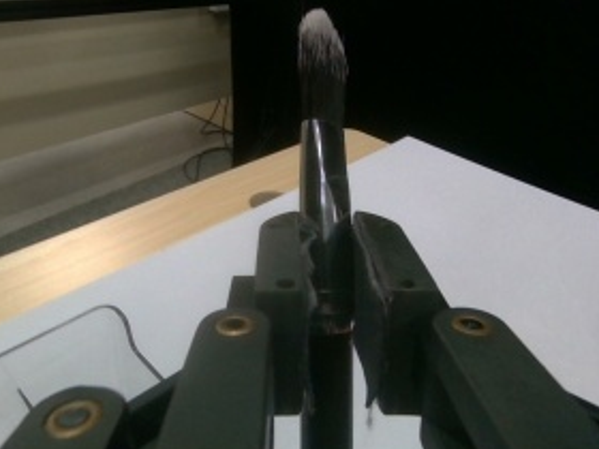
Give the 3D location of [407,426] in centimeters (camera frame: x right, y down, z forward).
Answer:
(6.4, 12.1, 27.9)

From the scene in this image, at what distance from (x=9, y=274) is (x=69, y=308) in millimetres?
95

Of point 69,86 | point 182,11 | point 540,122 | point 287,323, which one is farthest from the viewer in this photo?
point 182,11

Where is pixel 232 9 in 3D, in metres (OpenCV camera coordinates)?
(-0.181, -0.574, 1.227)

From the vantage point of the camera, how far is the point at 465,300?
14.94 inches

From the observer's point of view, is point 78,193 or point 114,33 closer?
point 114,33

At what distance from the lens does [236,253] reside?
396 mm

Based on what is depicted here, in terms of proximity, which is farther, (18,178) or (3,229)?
(18,178)

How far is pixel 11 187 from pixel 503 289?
1676 millimetres

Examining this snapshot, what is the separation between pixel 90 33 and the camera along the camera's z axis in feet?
4.389

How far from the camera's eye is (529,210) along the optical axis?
0.513 metres

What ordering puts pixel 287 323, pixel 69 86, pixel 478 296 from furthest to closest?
pixel 69 86
pixel 478 296
pixel 287 323

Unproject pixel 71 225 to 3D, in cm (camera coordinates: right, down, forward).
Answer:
(-75.1, 0.4, 149.7)

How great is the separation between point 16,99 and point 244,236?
1.172m

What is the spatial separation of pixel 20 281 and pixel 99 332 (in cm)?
22.8

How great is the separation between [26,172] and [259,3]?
1.065 metres

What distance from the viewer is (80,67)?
1.359 meters

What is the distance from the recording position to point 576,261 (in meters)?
0.441

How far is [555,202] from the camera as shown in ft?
1.752

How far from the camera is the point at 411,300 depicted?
73 mm

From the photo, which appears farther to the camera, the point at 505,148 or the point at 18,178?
the point at 18,178

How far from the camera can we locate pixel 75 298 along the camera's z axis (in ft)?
1.087

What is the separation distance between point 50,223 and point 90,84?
470 millimetres
